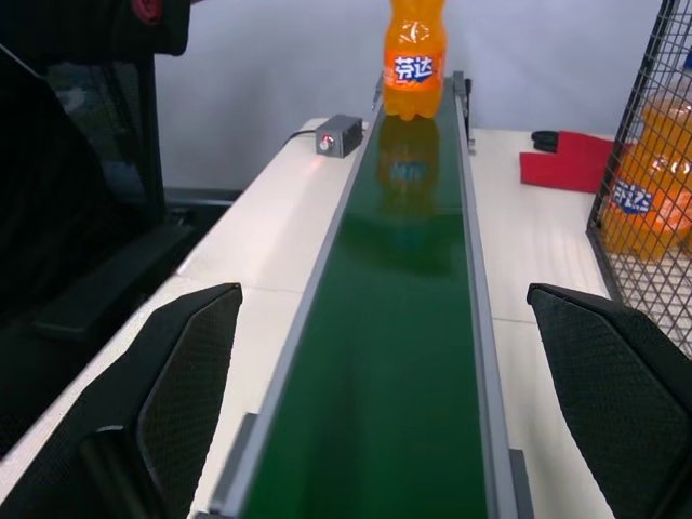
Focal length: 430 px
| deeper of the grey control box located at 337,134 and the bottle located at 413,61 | grey control box |
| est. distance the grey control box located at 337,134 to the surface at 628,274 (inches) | 13.4 |
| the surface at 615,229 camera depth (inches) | 14.0 |
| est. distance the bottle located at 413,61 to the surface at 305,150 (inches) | 8.7 |
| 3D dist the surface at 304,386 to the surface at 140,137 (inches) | 26.6 |
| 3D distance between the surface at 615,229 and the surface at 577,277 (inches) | 2.3 |
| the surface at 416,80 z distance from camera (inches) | 16.3 |
